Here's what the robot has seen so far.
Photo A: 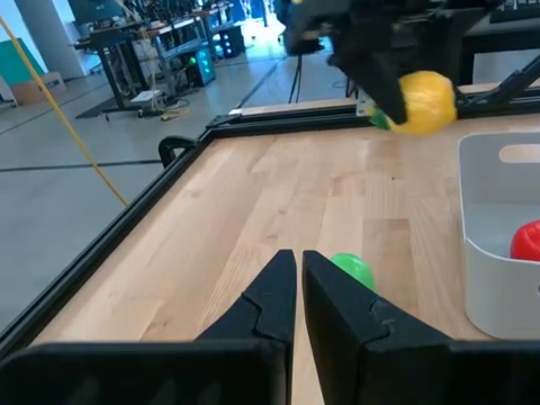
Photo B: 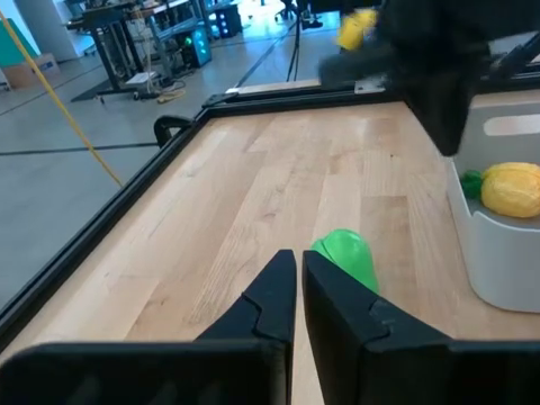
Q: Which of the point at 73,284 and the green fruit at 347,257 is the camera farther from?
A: The point at 73,284.
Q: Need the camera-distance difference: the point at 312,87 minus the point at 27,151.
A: Approximately -2.732 meters.
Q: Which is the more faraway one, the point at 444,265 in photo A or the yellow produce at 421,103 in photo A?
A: The point at 444,265 in photo A.
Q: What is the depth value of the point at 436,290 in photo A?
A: Approximately 0.307 meters.
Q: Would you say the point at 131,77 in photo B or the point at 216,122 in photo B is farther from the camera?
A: The point at 131,77 in photo B.
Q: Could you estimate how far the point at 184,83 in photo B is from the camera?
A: Approximately 4.238 meters.
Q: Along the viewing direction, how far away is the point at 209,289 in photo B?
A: Approximately 0.335 meters.
